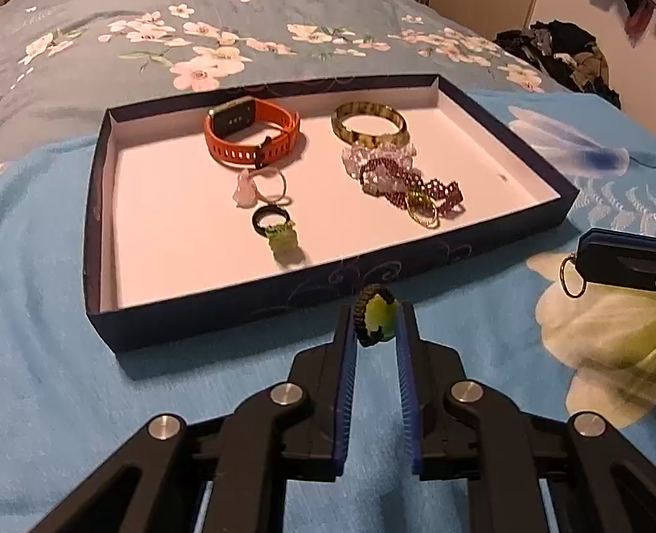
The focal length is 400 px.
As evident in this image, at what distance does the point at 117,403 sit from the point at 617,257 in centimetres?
22.4

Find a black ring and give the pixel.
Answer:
(269, 220)

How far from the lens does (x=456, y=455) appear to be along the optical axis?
0.069 m

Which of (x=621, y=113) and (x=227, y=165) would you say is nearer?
(x=227, y=165)

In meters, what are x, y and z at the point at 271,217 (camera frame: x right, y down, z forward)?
(-0.034, -0.028, 0.236)

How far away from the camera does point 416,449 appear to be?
7.3 centimetres

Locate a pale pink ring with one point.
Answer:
[259, 187]

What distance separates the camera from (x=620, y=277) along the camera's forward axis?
0.448 feet

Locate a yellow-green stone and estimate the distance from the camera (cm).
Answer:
(376,315), 12.9 cm

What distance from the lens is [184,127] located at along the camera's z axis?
28.2cm

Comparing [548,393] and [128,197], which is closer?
[548,393]

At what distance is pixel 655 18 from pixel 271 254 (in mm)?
1754

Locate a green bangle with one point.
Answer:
[370,122]

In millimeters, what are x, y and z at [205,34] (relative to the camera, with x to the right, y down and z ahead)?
(-248, -431, 650)

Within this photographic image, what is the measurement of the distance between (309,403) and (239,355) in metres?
0.103

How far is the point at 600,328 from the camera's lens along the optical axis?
0.644ft

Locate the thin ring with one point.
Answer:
[572,275]

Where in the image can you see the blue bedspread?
(12,347)

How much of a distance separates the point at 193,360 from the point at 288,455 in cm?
11.4

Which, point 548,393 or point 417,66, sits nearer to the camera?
point 548,393

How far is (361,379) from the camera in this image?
6.92 inches

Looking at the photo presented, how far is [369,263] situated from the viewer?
7.45 inches

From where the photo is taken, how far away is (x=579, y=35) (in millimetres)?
1238
